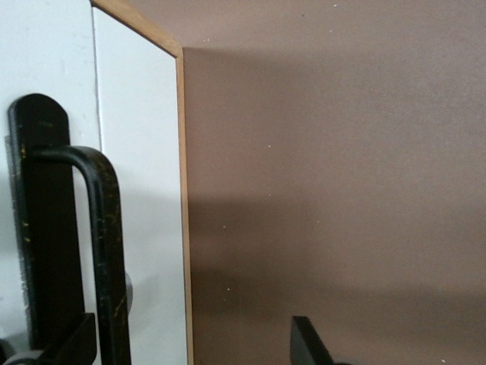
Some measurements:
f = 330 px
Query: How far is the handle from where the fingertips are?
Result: My estimate: 95 mm.
